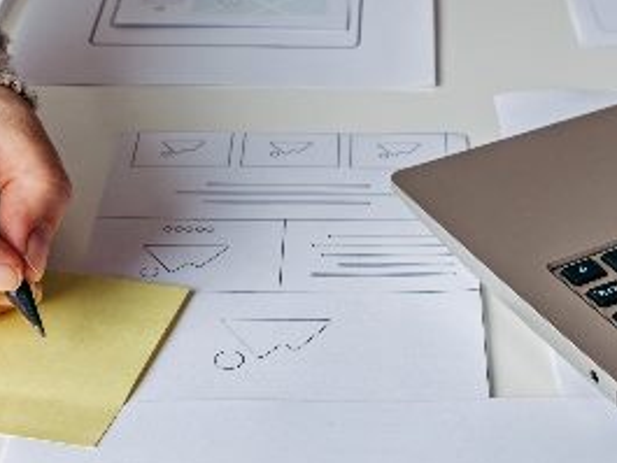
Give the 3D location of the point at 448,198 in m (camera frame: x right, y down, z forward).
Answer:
(0.06, -0.01, 0.64)

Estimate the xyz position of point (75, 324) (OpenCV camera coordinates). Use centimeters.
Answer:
(-9, 3, 60)

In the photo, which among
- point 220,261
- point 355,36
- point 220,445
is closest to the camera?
point 220,445

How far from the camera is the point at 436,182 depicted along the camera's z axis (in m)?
0.65

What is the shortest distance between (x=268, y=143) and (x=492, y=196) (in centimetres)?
13

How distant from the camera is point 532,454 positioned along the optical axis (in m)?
0.54

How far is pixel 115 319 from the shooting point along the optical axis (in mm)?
609

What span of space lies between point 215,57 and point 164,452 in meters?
0.30

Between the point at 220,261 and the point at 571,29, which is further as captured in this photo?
the point at 571,29

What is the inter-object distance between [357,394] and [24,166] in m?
0.17

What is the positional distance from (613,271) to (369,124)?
19cm

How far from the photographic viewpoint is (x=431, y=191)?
646mm

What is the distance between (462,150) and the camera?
708 millimetres

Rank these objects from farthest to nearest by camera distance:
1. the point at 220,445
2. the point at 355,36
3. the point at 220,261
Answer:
1. the point at 355,36
2. the point at 220,261
3. the point at 220,445

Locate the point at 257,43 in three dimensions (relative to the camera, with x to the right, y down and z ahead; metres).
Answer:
(-0.03, -0.10, 0.81)

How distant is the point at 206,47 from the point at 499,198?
23cm

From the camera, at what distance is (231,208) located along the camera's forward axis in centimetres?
68

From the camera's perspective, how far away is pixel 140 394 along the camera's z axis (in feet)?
1.87

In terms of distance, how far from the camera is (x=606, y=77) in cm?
77

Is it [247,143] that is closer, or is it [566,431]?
[566,431]

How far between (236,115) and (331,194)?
9cm

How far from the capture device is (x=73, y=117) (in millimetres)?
757
